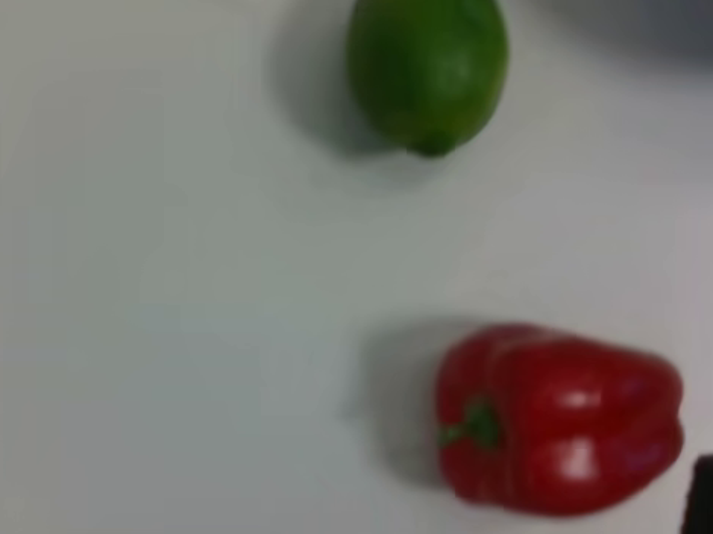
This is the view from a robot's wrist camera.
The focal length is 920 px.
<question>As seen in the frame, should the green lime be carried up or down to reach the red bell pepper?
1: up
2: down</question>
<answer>2</answer>
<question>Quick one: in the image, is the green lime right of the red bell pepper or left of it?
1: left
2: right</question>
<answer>1</answer>
